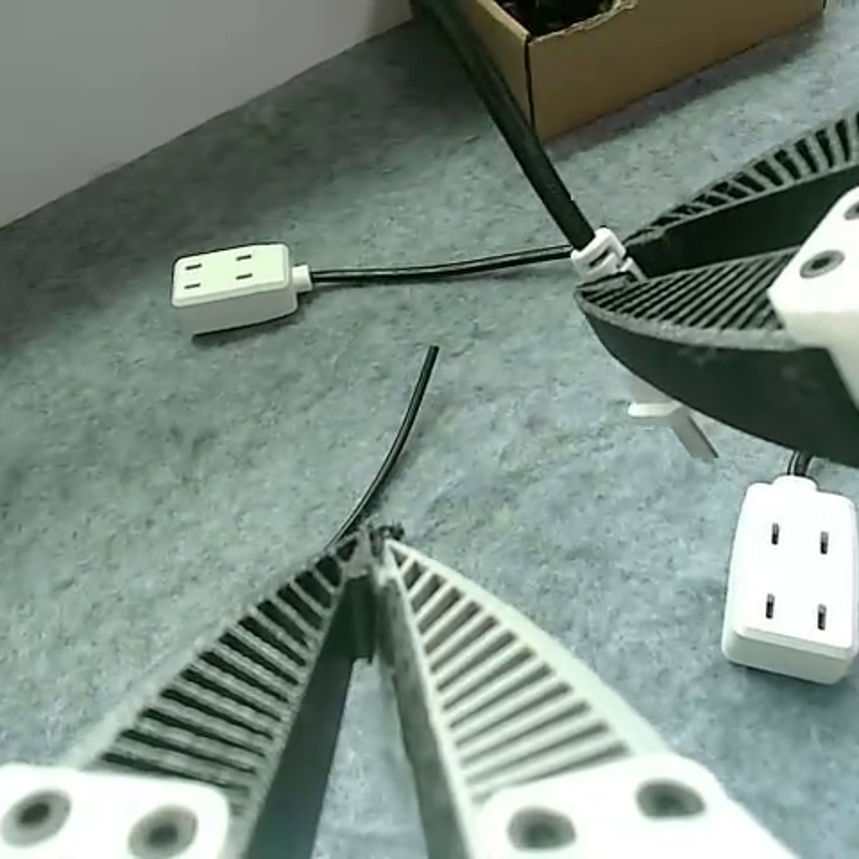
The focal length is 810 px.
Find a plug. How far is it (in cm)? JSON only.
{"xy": [790, 625], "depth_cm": 20.2}
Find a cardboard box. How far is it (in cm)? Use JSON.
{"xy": [571, 76], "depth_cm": 34.5}
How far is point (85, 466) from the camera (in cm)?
31.6
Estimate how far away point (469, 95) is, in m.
0.401
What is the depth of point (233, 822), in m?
0.074
